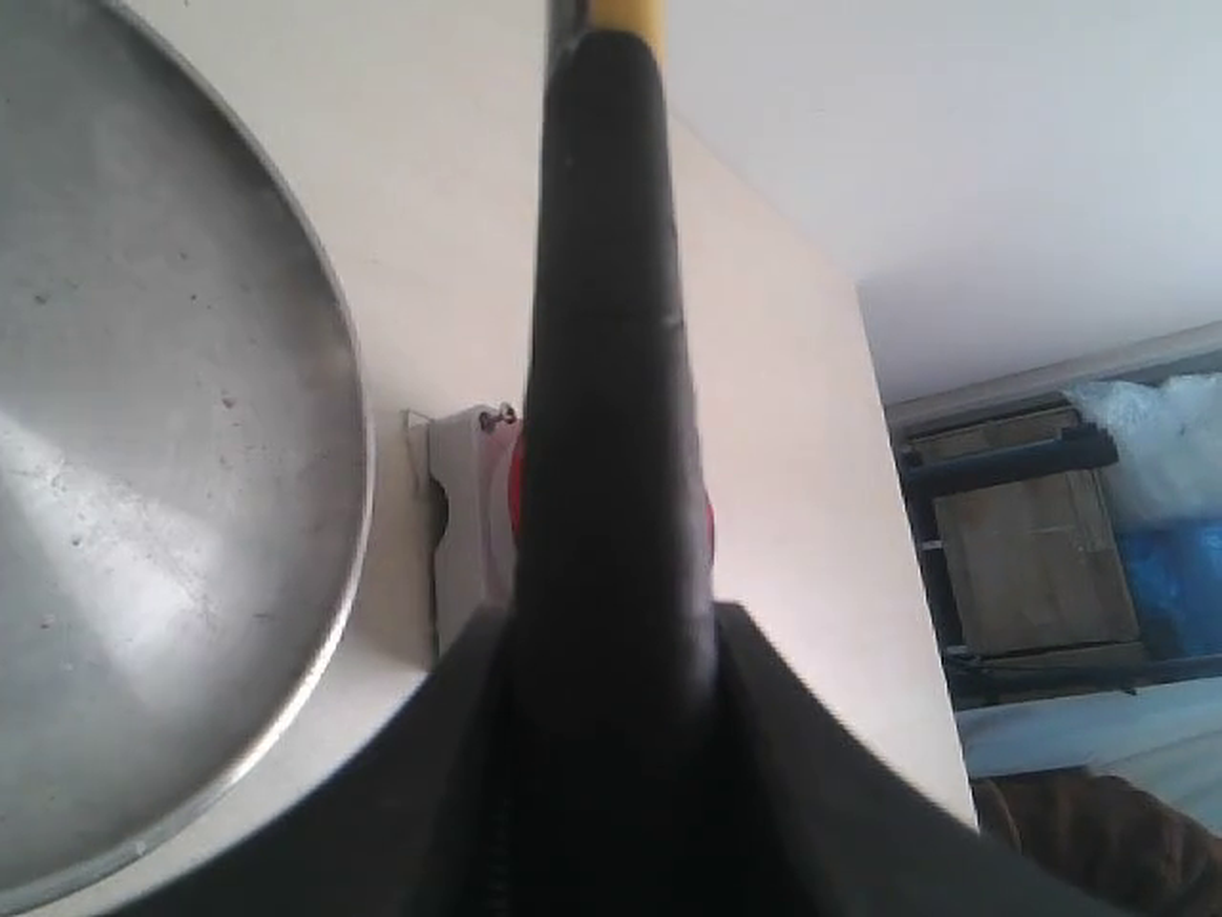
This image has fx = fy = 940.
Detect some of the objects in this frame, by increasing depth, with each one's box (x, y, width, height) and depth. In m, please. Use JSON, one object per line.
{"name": "round metal pan", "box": [0, 0, 372, 913], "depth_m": 0.233}
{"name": "blue plastic container", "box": [1117, 522, 105, 137], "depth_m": 3.474}
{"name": "clear plastic bag", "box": [1065, 374, 157, 157], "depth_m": 3.530}

